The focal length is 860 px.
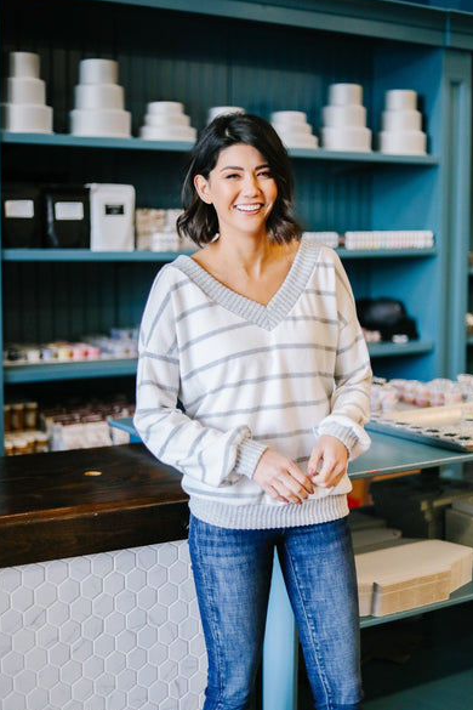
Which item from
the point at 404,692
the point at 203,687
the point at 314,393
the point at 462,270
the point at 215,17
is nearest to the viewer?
the point at 314,393

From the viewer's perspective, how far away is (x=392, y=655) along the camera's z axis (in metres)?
2.67

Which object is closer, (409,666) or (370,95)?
(409,666)

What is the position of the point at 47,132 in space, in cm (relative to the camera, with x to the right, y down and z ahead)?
(-75, -89, 345)

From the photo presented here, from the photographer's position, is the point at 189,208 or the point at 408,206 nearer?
the point at 189,208

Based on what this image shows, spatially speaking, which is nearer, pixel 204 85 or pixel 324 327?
pixel 324 327

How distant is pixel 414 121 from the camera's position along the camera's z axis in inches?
169

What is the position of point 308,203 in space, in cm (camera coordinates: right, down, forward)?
(38, -81, 459)

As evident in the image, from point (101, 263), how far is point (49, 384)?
62 cm

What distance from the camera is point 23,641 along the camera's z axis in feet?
5.83

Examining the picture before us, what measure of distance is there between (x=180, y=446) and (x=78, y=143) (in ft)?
7.53

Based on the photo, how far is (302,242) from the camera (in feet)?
5.58

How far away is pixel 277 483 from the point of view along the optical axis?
4.67 ft

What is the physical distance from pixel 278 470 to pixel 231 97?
10.7 feet

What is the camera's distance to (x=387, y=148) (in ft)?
14.1

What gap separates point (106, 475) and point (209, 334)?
2.24ft

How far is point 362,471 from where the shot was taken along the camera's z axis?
6.57 feet

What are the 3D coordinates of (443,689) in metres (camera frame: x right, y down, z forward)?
(0.60, 0.97, 2.51)

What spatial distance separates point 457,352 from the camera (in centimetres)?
447

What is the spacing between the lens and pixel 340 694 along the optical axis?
1521 mm

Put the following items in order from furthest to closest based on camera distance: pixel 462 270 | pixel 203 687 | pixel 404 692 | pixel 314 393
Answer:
pixel 462 270, pixel 404 692, pixel 203 687, pixel 314 393

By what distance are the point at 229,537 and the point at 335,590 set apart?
0.21 m

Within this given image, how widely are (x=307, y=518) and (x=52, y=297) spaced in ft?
8.90
